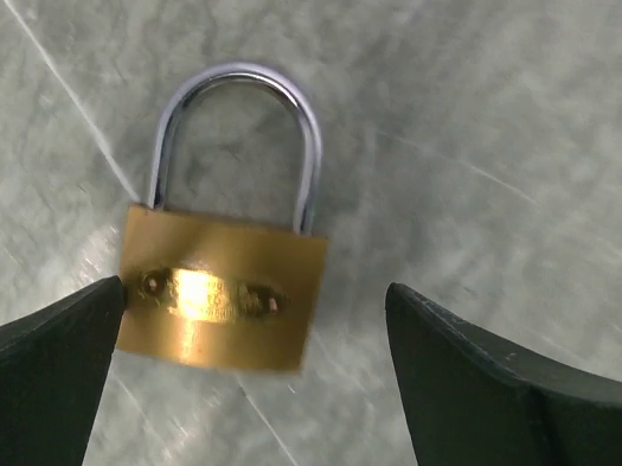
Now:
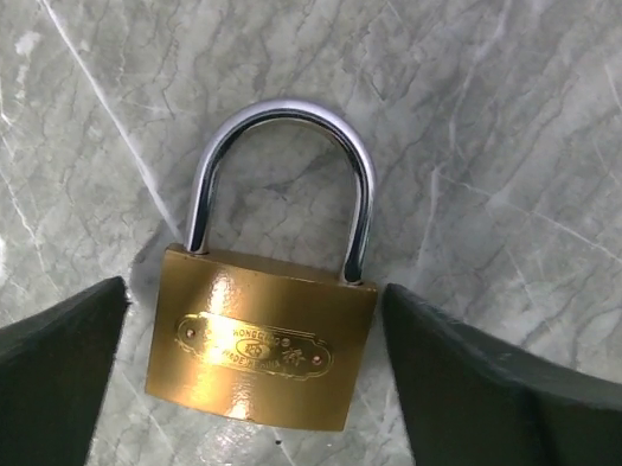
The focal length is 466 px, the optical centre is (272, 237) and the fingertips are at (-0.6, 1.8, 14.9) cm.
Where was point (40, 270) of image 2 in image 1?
out of view
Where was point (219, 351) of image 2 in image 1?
[182, 302]
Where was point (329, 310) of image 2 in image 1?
[284, 259]
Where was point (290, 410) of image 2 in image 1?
[252, 356]
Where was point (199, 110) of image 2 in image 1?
[150, 76]
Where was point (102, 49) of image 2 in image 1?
[50, 17]
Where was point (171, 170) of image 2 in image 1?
[125, 135]
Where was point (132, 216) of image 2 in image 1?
[88, 182]
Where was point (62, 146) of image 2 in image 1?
[13, 115]
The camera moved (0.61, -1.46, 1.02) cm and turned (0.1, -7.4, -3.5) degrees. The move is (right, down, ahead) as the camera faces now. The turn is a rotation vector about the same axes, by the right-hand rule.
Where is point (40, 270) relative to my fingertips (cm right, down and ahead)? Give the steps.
Match in image 1: out of view, so can't triangulate
Depth ≈ 16.1 cm
Right of the camera = (x - centre x) × depth / focal length = (40 - 272) × 16.1 / 466 = -8.0 cm
Down from the camera = (y - centre y) × depth / focal length = (270 - 237) × 16.1 / 466 = 1.1 cm
From the fingertips = (right, down, depth) - fingertips = (-8.0, 1.1, 16.1) - (-0.6, 1.8, 14.9) = (-7.4, -0.7, 1.2) cm
If I closed now, would that point be between the fingertips? no
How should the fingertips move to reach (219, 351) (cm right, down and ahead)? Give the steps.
Match in image 1: (182, 302)
Lens distortion: small
With the camera's turn undone = (182, 302) rotated by (-0.1, 7.4, 3.5) degrees = (239, 298)
Shift in y = 298 - 351 = -53 px
Pixels from centre = 298 - 237 = 61 px
Depth = (focal length × move down - pixels from centre × move ahead) / shift = (466 × (-1.46) - 61 × 1.02) / (-53) = (-680.36 - 62.22) / (-53) = -742.58 / (-53) = 14.0 cm
Right of the camera = (x - centre x) × depth / focal length = (219 - 272) × 14.0 / 466 = -1.6 cm
Down from the camera = (y - centre y) × depth / focal length = (351 - 237) × 14.0 / 466 = 3.4 cm
From the fingertips = (right, down, depth) - fingertips = (-1.6, 3.4, 14.0) - (-0.6, 1.8, 14.9) = (-1.0, 1.6, -0.9) cm
If I closed now, would that point be between the fingertips? yes
